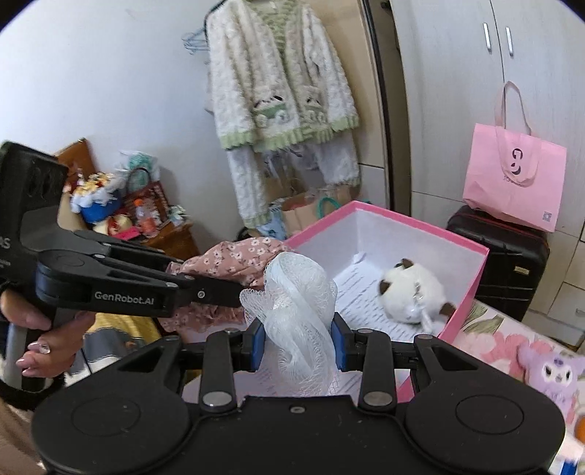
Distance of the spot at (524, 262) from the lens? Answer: 56.4 centimeters.
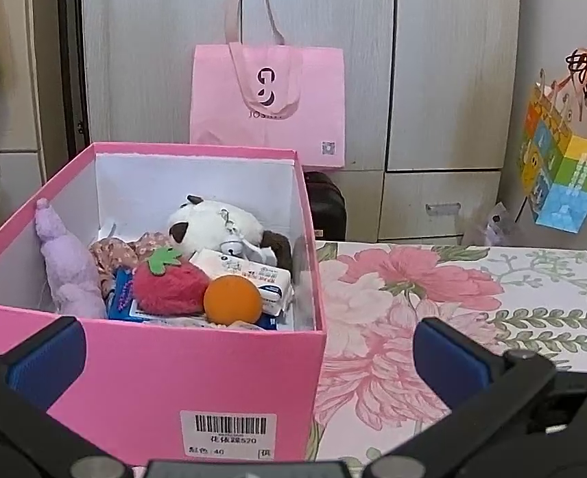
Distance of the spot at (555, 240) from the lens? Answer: 106.6 centimeters.
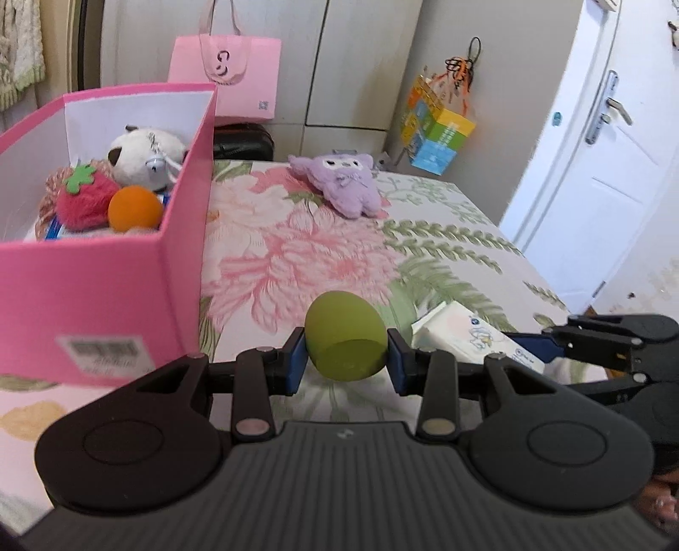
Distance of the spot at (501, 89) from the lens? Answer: 65.0 centimeters.
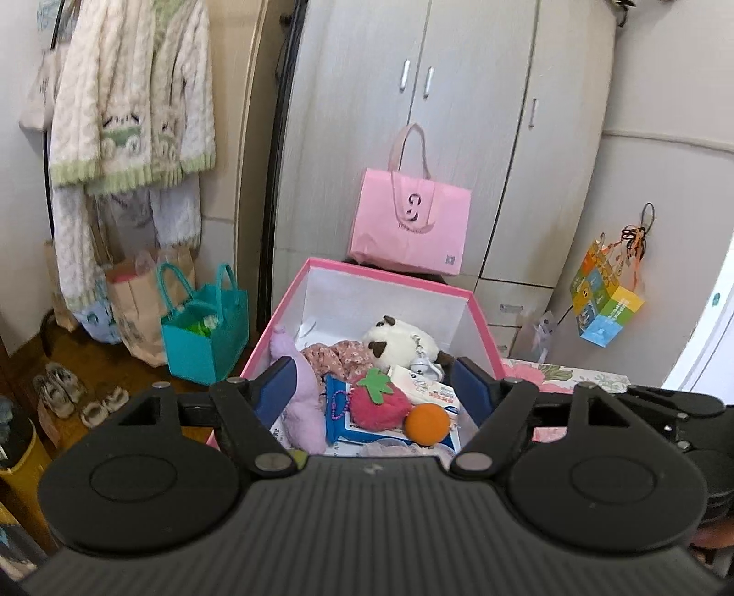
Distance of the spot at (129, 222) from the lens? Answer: 108.3 centimeters.
